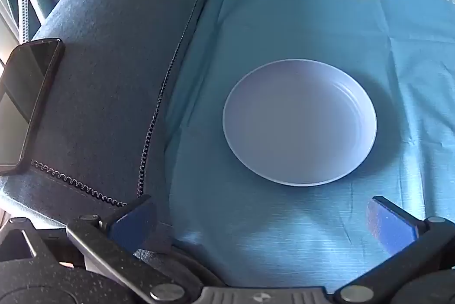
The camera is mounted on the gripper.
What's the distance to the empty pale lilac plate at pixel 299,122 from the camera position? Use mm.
Roughly 419 mm.

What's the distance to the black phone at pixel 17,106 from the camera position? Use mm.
Roughly 248 mm.

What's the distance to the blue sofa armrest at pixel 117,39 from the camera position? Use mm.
Roughly 343 mm.

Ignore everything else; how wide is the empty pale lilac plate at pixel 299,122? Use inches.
Close to 7.7 in.

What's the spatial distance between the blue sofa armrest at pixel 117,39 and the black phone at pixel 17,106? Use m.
approx 0.143 m

